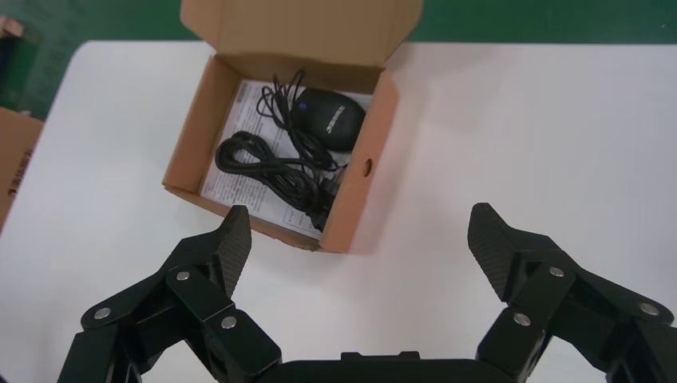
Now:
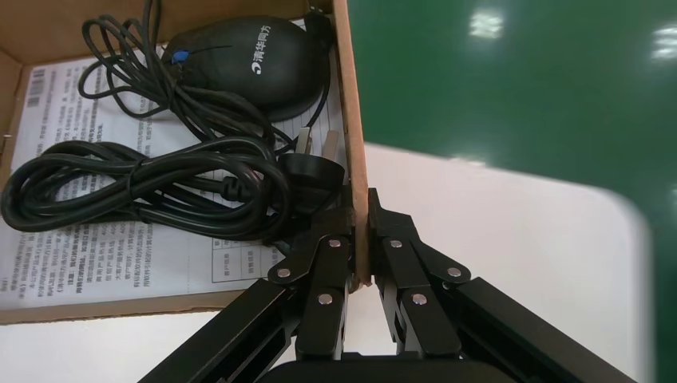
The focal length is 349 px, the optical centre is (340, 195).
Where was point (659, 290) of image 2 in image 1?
out of view
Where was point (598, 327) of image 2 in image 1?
out of view
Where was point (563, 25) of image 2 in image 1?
out of view
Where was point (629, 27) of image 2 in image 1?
out of view
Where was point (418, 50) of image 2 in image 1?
out of view
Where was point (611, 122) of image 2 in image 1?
out of view
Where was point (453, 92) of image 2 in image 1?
out of view
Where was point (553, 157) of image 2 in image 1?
out of view
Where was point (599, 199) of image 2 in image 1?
out of view
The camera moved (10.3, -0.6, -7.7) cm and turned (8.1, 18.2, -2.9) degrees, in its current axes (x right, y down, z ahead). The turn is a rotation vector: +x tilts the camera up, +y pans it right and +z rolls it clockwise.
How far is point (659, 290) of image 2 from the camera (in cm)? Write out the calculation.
Same point in image 1: out of view, so can't triangulate
Depth ≈ 34.2 cm
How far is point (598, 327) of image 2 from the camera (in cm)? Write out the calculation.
Same point in image 1: out of view, so can't triangulate
Depth ≈ 33.6 cm
